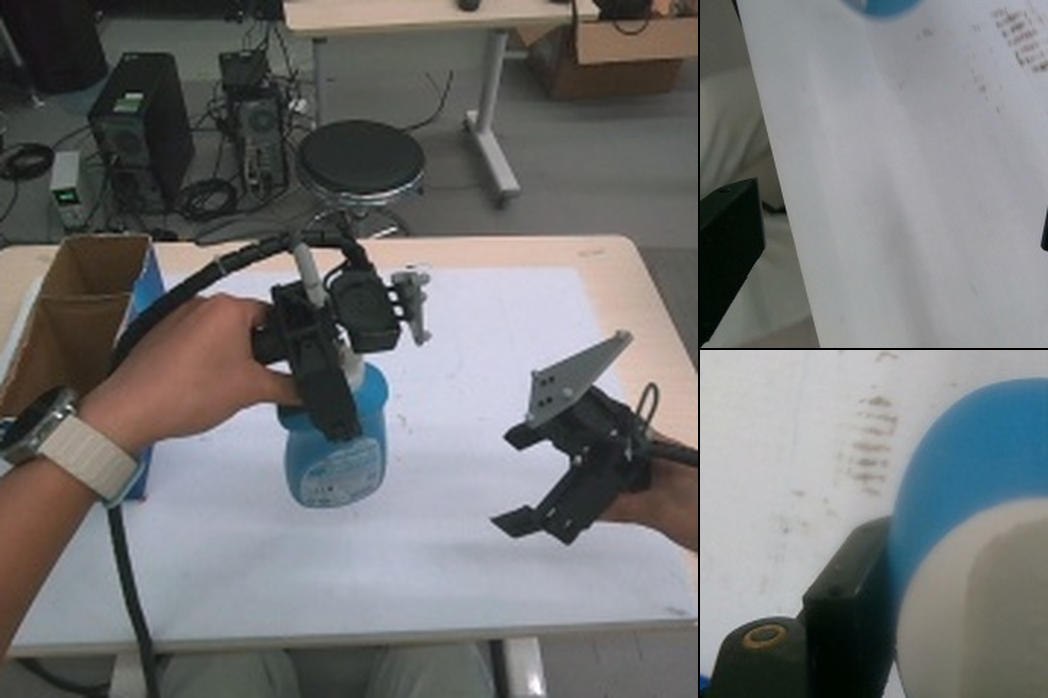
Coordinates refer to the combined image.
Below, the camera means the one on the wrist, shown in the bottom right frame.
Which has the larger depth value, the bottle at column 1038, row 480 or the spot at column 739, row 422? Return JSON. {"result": "spot at column 739, row 422"}
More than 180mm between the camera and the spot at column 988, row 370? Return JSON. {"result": true}
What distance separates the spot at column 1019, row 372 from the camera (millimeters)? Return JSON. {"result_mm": 302}
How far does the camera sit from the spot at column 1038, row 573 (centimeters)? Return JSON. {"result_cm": 6.0}
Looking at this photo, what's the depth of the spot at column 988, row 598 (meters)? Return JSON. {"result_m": 0.062}
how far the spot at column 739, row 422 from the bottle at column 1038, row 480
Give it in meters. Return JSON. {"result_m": 0.350}
